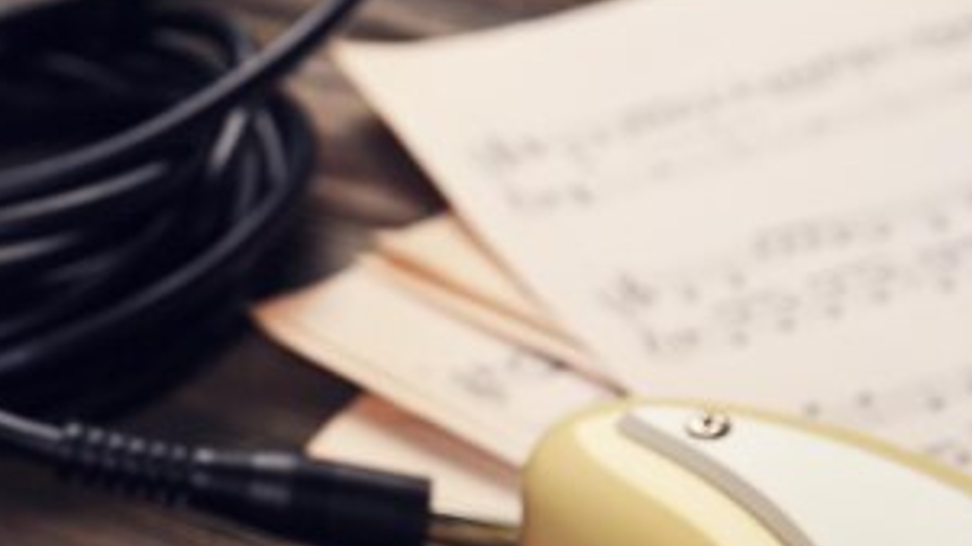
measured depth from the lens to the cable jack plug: 55.1 cm
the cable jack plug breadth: 1.1 cm
